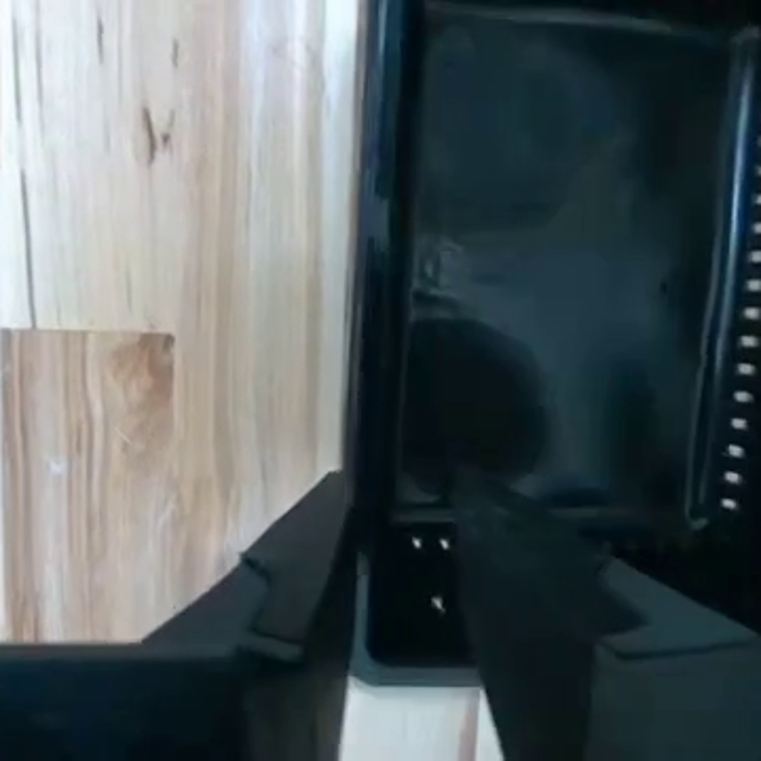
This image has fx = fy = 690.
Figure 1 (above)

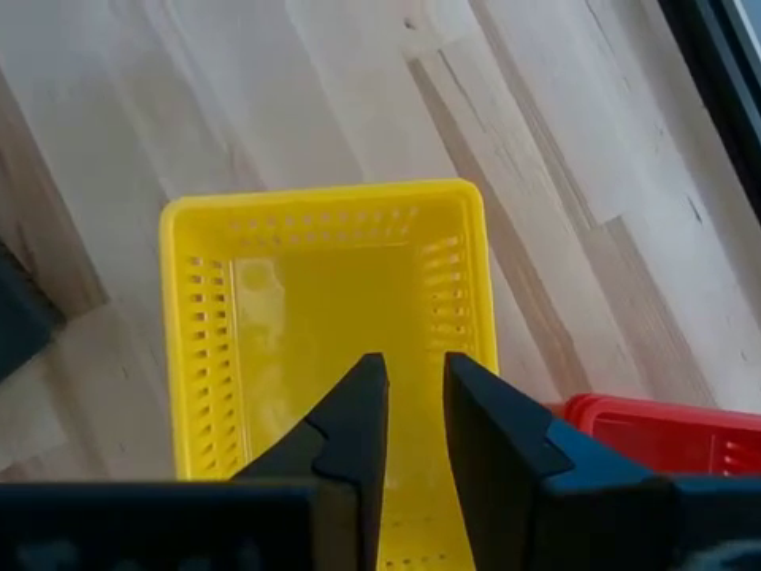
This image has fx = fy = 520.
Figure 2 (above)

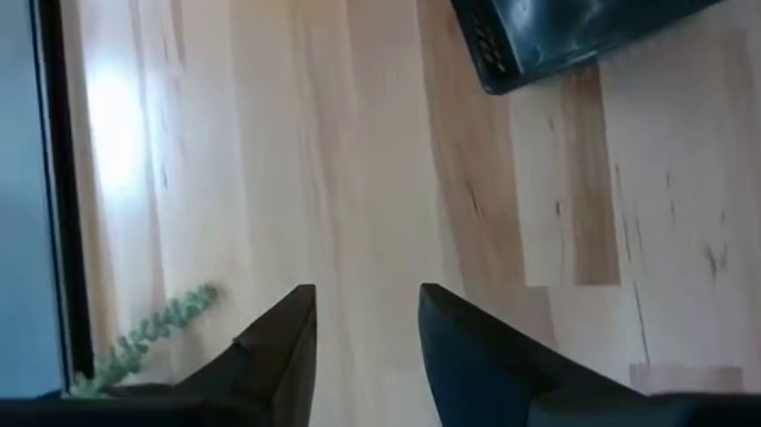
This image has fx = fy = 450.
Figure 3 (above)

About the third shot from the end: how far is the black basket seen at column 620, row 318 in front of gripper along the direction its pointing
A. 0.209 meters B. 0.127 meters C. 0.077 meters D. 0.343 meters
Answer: C
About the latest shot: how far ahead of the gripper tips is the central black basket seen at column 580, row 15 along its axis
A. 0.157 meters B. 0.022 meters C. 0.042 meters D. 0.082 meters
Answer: A
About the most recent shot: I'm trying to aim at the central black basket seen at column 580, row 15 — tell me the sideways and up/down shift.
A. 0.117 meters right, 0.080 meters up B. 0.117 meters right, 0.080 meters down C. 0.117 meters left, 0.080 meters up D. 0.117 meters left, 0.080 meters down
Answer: A
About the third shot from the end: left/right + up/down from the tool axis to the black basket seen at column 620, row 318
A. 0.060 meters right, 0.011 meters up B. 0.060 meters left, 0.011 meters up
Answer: A
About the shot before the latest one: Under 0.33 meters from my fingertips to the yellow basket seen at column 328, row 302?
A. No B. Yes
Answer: B
